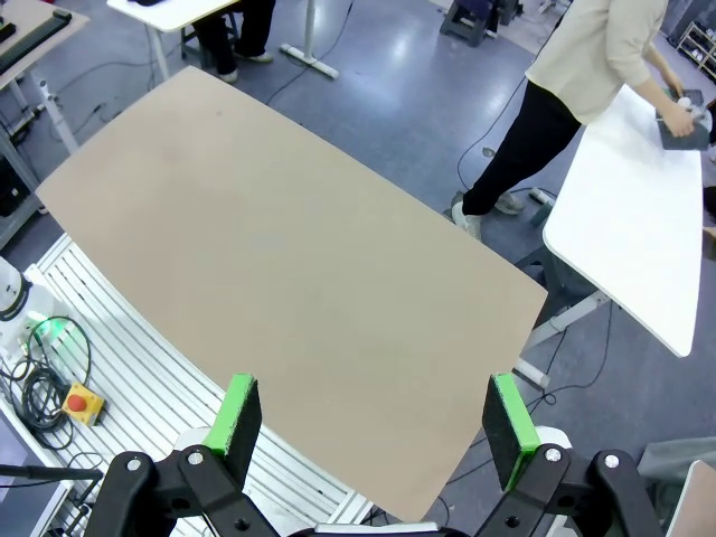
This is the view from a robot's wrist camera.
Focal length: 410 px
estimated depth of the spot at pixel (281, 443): 80.3cm.
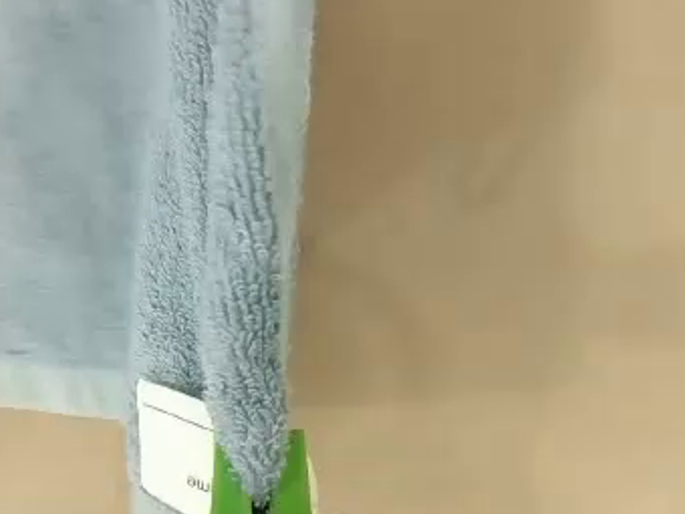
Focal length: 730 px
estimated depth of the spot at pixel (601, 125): 21.6cm.
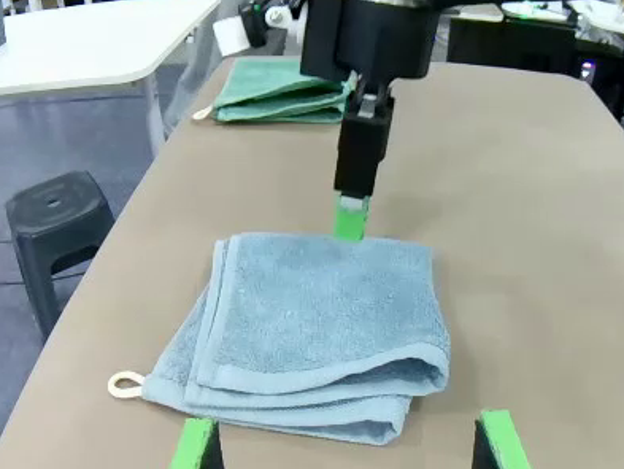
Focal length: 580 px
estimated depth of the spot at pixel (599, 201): 56.8cm.
